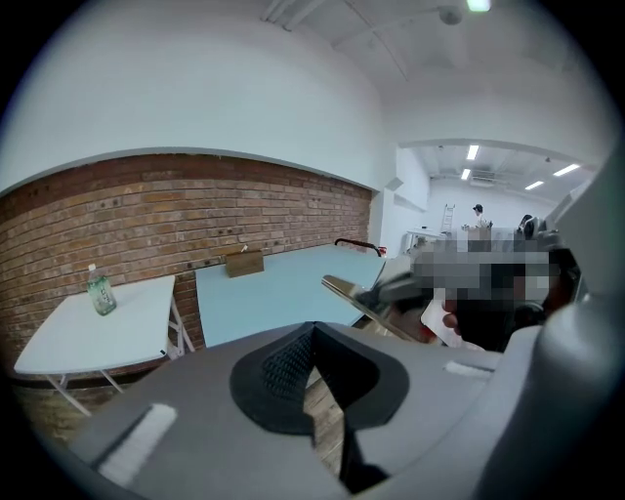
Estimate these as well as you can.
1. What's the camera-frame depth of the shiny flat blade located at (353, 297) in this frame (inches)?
About 6.0 inches
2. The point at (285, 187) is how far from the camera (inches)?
About 41.3 inches
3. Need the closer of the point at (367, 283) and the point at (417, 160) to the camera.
The point at (367, 283)
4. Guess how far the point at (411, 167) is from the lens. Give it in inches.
About 110.6 inches
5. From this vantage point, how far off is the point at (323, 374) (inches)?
About 3.5 inches
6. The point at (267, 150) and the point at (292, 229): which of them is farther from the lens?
The point at (292, 229)
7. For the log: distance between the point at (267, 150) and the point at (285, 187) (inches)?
About 12.7 inches
